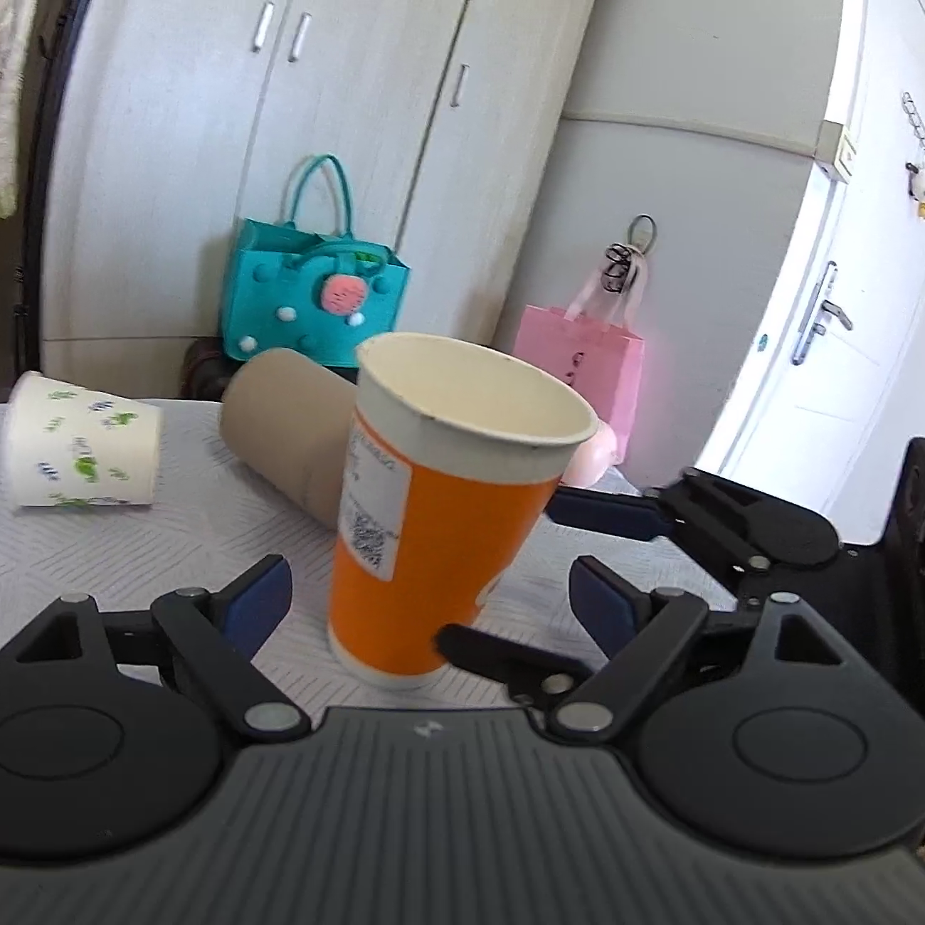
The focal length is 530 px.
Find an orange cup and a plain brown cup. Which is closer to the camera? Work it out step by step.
Orange cup: at (440, 511), depth ≈ 16.0 cm
Plain brown cup: at (295, 434), depth ≈ 27.7 cm
Compare the depths: 16.0 < 27.7
Closer to the camera: orange cup
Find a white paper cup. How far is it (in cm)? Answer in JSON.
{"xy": [82, 446], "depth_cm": 21.7}
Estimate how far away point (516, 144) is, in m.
1.087
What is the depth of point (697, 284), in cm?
86.7
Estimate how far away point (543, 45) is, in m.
0.966
